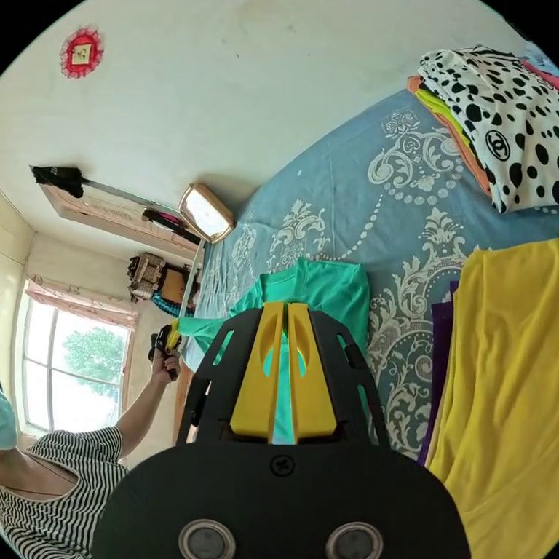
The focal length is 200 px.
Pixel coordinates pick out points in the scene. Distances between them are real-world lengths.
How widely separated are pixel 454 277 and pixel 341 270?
22.1cm

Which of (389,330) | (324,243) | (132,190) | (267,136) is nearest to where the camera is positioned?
(389,330)

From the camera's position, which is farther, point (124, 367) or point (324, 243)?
point (124, 367)

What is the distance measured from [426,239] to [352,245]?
0.550 feet

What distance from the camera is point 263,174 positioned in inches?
39.41

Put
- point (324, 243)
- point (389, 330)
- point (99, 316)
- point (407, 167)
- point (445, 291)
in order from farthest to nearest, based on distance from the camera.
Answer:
point (99, 316) → point (324, 243) → point (407, 167) → point (389, 330) → point (445, 291)

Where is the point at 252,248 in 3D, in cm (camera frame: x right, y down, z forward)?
(-12.2, -14.0, 91.3)

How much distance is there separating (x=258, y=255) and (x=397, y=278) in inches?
23.27

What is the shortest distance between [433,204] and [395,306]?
8.13 inches

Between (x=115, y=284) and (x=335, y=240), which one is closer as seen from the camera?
(x=335, y=240)

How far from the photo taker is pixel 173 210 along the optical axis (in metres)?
1.460

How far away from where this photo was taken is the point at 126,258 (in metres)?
2.839

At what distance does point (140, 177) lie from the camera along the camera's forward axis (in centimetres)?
110.8

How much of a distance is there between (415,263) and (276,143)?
0.794 meters

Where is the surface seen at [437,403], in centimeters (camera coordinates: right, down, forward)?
(20.8, 15.3, 18.3)

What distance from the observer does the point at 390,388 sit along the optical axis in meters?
0.260

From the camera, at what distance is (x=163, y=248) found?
2.360 m

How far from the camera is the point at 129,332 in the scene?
285.8cm

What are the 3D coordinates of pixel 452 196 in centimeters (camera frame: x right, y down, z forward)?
(30.1, -15.9, 27.1)

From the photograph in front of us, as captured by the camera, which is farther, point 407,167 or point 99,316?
point 99,316

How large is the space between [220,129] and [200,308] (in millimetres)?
1066

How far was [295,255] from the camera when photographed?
61.6cm

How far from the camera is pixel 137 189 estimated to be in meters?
1.228
